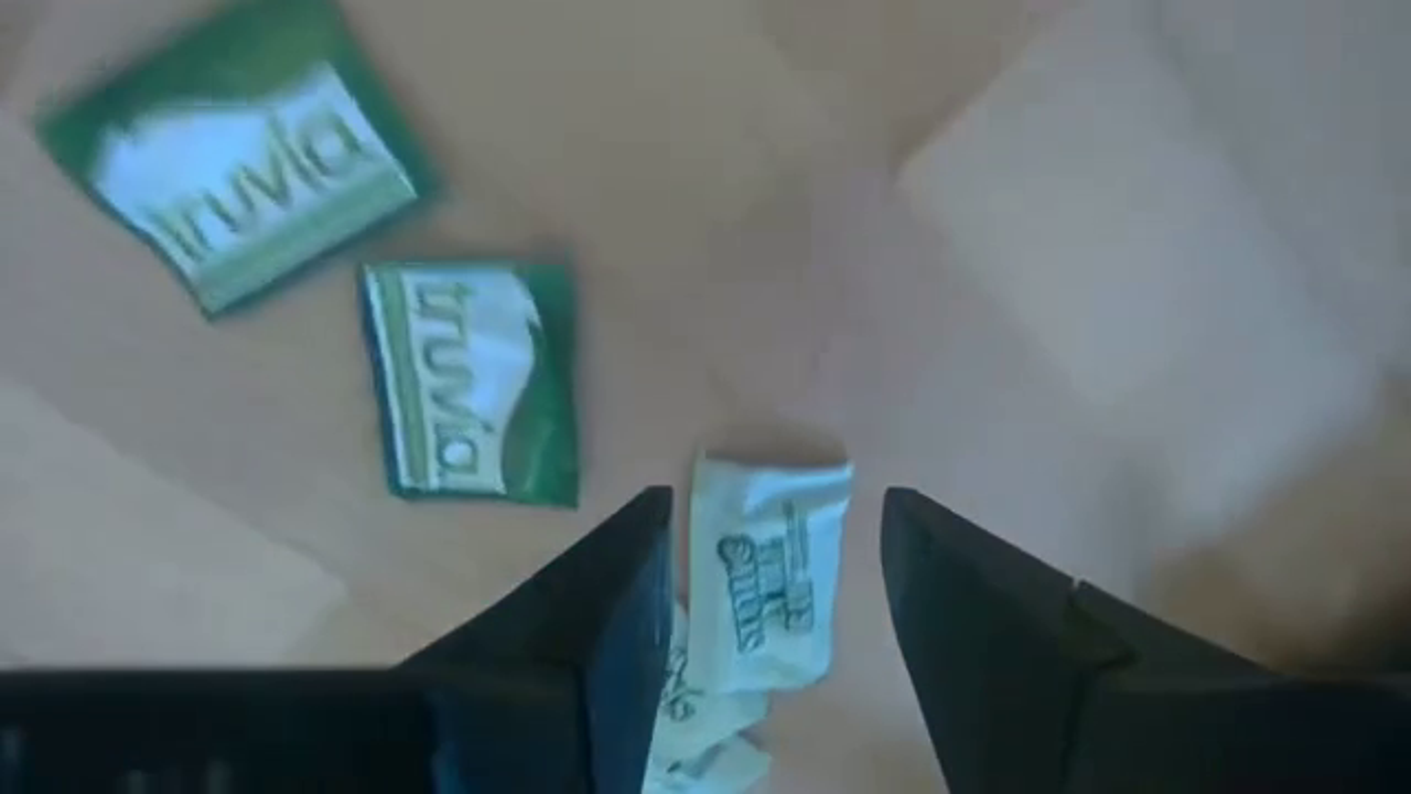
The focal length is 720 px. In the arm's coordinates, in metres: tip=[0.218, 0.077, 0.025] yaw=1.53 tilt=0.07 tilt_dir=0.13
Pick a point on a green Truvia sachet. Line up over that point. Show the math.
Green Truvia sachet: at (237, 144)
Going straight down, the gripper lands at: (751, 404)
Error right in the picture ≈ -0.087 m
Error up in the picture ≈ 0.051 m
Picture right, in the arm's axes = (cos(yaw), sin(yaw)) = (cos(1.53), sin(1.53)) = (0.041, 0.999)
Picture up, in the arm's axes = (-sin(yaw), cos(yaw)) = (-0.999, 0.041)
Move = error right · picture right + error up · picture up = -0.087 · (0.041, 0.999) + 0.051 · (-0.999, 0.041) = (-0.055, -0.085) m
Goal = tip + move = (0.218, 0.077) + (-0.055, -0.085) = (0.163, -0.008) m
Length of the move = √((-0.055)² + (-0.085)²) = 0.101 m
Lined up before the move (within 0.02 m)? 0.101 ≥ 0.02, so no
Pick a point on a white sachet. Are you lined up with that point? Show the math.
White sachet: at (766, 510)
Going straight down, the gripper lands at: (751, 404)
Error right in the picture ≈ 0.004 m
Error up in the picture ≈ -0.025 m
Picture right, in the arm's axes = (cos(yaw), sin(yaw)) = (cos(1.53), sin(1.53)) = (0.041, 0.999)
Picture up, in the arm's axes = (-sin(yaw), cos(yaw)) = (-0.999, 0.041)
Move = error right · picture right + error up · picture up = 0.004 · (0.041, 0.999) + (-0.025) · (-0.999, 0.041) = (0.025, 0.003) m
Goal = tip + move = (0.218, 0.077) + (0.025, 0.003) = (0.243, 0.080) m
Length of the move = √(0.025² + 0.003²) = 0.025 m
Lined up (within 0.02 m)? 0.025 ≥ 0.02, so no
